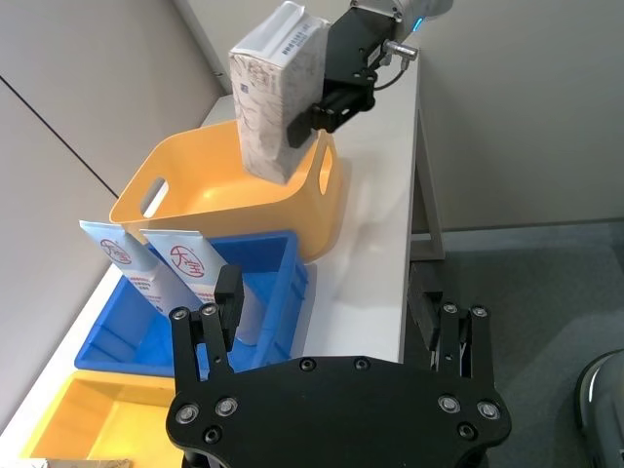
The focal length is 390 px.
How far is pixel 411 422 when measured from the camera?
0.100m

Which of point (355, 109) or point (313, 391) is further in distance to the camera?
point (355, 109)

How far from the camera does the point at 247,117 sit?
0.813ft

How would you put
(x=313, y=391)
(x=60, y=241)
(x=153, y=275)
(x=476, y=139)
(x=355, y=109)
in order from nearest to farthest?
(x=313, y=391) → (x=355, y=109) → (x=153, y=275) → (x=60, y=241) → (x=476, y=139)

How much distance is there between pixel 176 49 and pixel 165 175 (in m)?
0.381

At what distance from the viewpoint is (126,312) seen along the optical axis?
498 mm

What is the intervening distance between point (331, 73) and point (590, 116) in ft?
2.774

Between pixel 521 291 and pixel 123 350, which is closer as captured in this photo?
pixel 123 350

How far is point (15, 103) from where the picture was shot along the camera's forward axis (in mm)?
496

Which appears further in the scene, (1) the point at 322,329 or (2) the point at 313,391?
(1) the point at 322,329

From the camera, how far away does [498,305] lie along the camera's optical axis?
1107mm

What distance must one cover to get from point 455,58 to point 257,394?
85.7 centimetres

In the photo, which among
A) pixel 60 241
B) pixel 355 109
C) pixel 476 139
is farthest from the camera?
pixel 476 139

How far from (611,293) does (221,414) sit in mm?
1266

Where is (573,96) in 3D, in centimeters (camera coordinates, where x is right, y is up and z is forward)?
(56.4, 29.7, 81.5)

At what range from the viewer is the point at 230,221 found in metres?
0.464

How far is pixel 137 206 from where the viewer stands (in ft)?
1.701

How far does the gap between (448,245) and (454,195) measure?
26.9 centimetres

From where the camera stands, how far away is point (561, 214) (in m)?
1.084

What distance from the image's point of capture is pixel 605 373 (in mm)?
821

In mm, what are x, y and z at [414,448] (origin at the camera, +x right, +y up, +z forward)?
(26, -53, 94)

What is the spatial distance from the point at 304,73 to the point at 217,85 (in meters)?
0.794

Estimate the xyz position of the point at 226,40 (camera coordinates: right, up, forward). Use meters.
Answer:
(-0.185, 0.423, 0.830)
